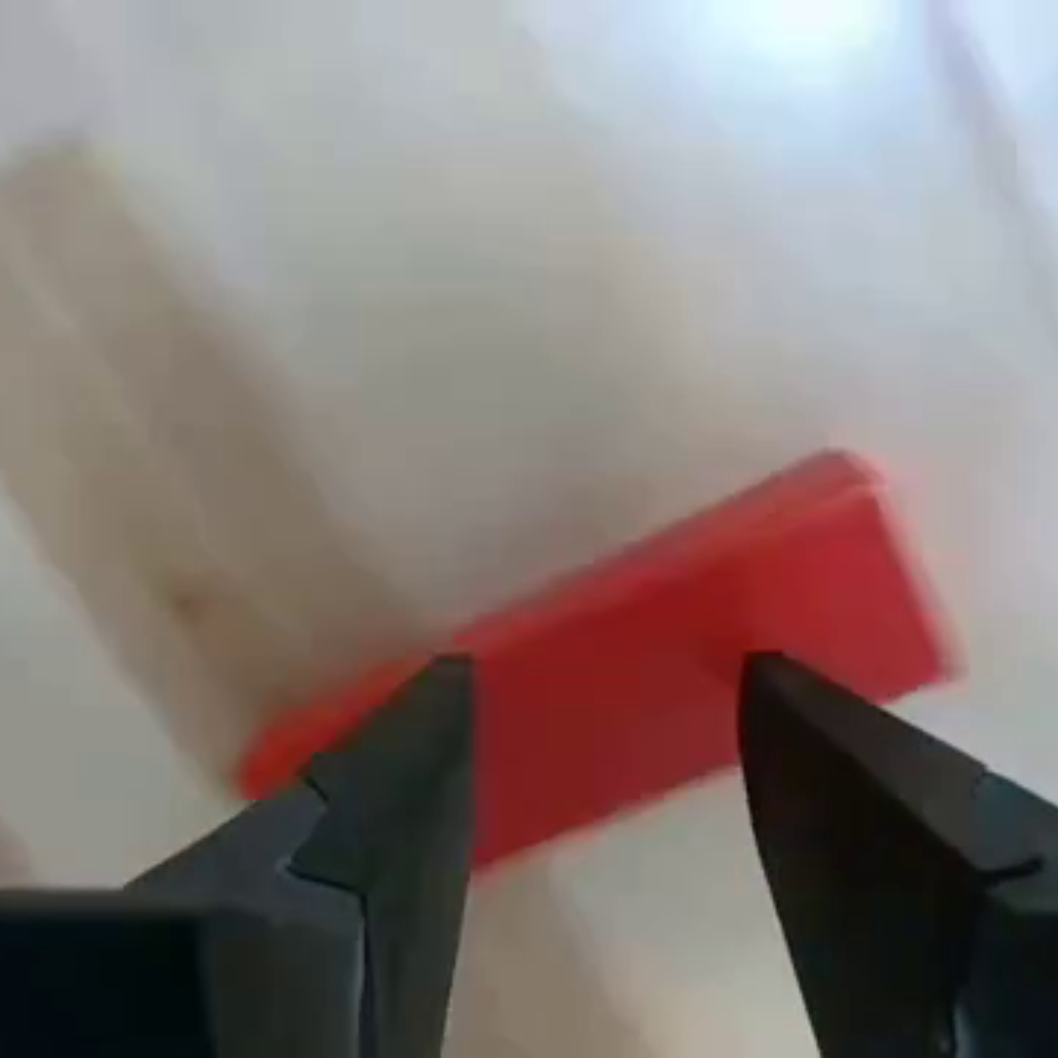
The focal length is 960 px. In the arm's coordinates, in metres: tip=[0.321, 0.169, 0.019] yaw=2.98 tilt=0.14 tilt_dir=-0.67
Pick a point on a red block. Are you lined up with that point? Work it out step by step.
Red block: at (589, 677)
Going straight down, the gripper lands at: (608, 672)
Gap right in the image ≈ -0.002 m
Gap up in the image ≈ 0.000 m
Image right, in the arm's axes = (cos(yaw), sin(yaw)) = (cos(2.98), sin(2.98)) = (-0.987, 0.161)
Image up, in the arm's axes = (-sin(yaw), cos(yaw)) = (-0.161, -0.987)
Move = gap right × image right + gap up × image up = -0.002 × (-0.987, 0.161) + 0.000 × (-0.161, -0.987) = (0.002, 0.000) m
Target = tip + move = (0.321, 0.169) + (0.002, 0.000) = (0.323, 0.169) m
Length of the move = √(0.002² + 0.000²) = 0.002 m
Lined up (within 0.02 m)? 0.002 < 0.02, so yes
